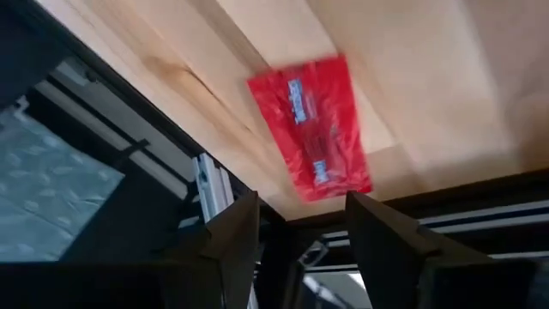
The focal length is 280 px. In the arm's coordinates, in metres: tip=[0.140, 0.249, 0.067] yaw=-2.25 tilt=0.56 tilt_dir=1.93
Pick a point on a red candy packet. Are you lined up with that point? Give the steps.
Red candy packet: at (311, 127)
Going straight down, the gripper lands at: (336, 104)
Error right in the picture ~ -0.012 m
Error up in the picture ~ -0.016 m
Picture right, in the arm's axes = (cos(yaw), sin(yaw)) = (cos(-2.25), sin(-2.25)) = (-0.628, -0.778)
Picture up, in the arm's axes = (-sin(yaw), cos(yaw)) = (0.778, -0.628)
Move = error right * picture right + error up * picture up = -0.012 * (-0.628, -0.778) + (-0.016) * (0.778, -0.628) = (-0.005, 0.019) m
New position = tip + move = (0.140, 0.249) + (-0.005, 0.019) = (0.135, 0.268) m
Length of the move = sqrt((-0.005)**2 + 0.019**2) = 0.01965 m
Lined up (within 0.02 m)? 0.01965 < 0.02, so yes
